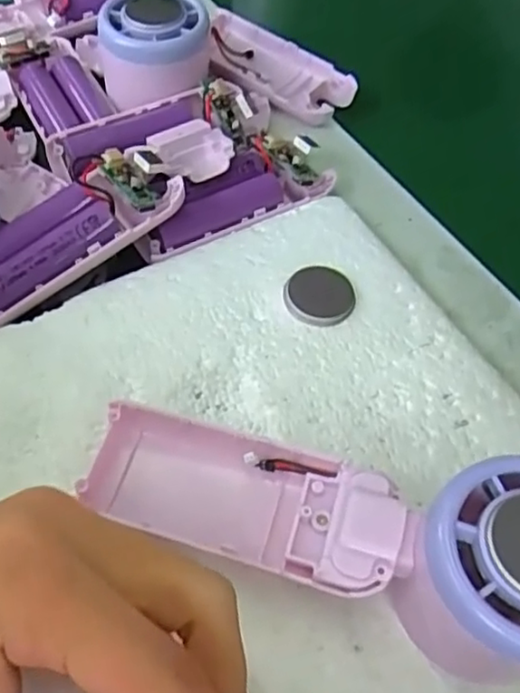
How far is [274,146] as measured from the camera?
337 millimetres

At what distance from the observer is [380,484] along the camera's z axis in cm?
21.3

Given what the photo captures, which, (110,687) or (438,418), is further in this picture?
(438,418)

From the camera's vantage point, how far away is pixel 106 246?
0.28 metres

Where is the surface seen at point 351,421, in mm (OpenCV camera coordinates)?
(35, 30, 261)

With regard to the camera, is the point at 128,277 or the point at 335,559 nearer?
the point at 335,559

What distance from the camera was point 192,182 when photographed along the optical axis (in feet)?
1.01

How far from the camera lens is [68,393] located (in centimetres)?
25.6

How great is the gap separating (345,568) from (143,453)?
3.12 inches

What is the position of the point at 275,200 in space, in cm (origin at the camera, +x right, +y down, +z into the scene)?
(0.7, -7.0, 32.2)

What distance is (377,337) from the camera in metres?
0.28

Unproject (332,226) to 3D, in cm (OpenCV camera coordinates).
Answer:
(3.3, -5.7, 31.8)

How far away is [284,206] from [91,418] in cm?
14.1

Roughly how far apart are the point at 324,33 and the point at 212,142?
287 millimetres

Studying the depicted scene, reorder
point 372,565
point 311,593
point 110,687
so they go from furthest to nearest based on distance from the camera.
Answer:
point 311,593, point 372,565, point 110,687

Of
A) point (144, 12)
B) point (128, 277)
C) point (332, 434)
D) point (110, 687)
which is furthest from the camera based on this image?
point (144, 12)

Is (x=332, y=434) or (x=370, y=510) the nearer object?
(x=370, y=510)

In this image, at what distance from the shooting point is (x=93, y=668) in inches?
5.47

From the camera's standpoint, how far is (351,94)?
381 millimetres

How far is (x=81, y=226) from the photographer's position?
0.897 feet

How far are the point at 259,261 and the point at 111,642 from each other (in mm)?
192

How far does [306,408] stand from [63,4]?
0.28 meters

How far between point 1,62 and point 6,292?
163 millimetres
